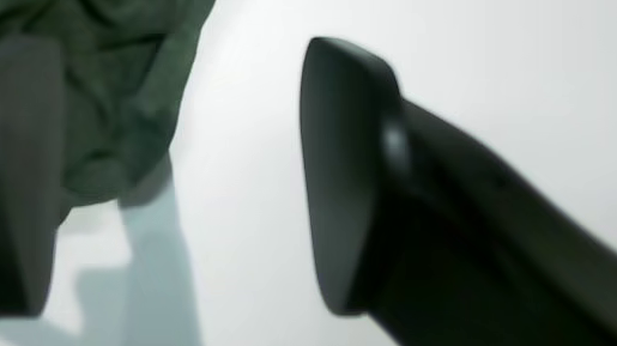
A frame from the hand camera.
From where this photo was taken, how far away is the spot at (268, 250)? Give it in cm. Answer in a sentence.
The picture puts the spot at (268, 250) at a depth of 19.6 centimetres.

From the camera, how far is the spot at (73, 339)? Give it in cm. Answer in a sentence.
Seen from the camera, the spot at (73, 339) lies at a depth of 18.1 centimetres.

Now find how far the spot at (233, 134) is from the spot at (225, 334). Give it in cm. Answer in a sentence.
Taking depth into account, the spot at (225, 334) and the spot at (233, 134) are 5.9 centimetres apart.

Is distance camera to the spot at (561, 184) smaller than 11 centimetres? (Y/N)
N.

